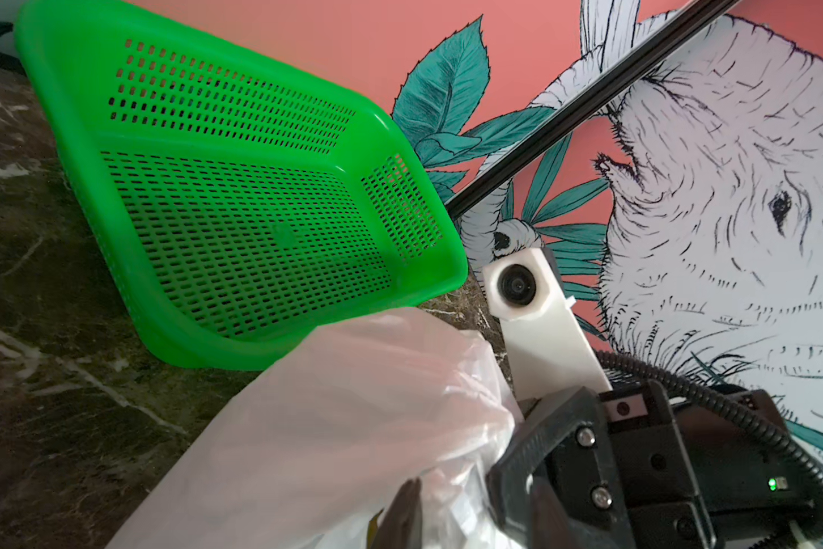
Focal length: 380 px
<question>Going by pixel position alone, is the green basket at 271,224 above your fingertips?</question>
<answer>yes</answer>
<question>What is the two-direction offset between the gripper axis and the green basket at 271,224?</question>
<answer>left by 20.8cm, then down by 4.7cm</answer>
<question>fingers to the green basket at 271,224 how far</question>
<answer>38.8cm</answer>
